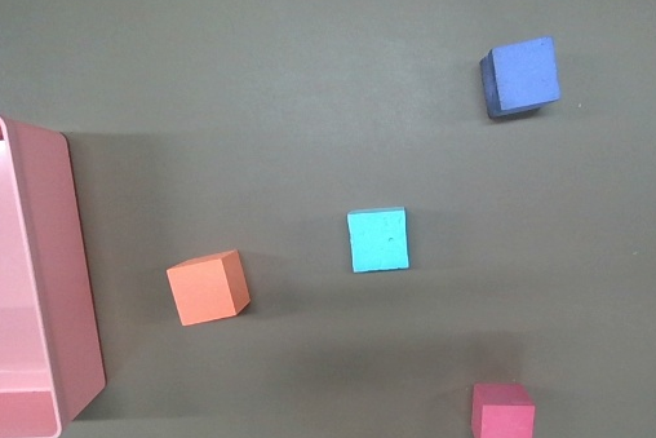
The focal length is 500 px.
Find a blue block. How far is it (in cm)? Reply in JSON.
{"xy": [519, 71], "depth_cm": 47.4}
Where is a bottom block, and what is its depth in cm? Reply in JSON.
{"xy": [502, 405], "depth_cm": 55.3}
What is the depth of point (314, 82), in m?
0.532
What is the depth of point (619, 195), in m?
0.560
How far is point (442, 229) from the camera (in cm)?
56.6
